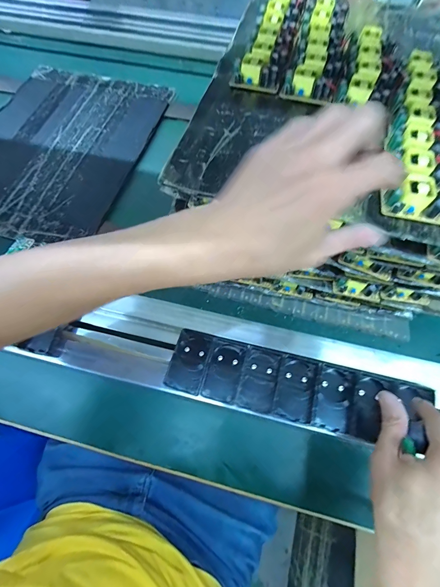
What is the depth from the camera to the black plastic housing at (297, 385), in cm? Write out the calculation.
Edge pixels: (300, 358), (290, 421)
Actual size parallel to the image plane: about 7.5 cm
Size in the image = sqrt((300 - 290)^2 + (421 - 358)^2) = 64 px
Focal length: about 290 px
Depth = focal length * actual size / size in the image = 290 * 7.5 / 64 = 34.0 cm
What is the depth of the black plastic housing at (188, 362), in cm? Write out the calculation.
Edge pixels: (197, 331), (180, 391)
Actual size parallel to the image plane: about 7.6 cm
Size in the image = sqrt((197 - 180)^2 + (391 - 331)^2) = 62 px
Depth = focal length * actual size / size in the image = 290 * 7.6 / 62 = 35.5 cm
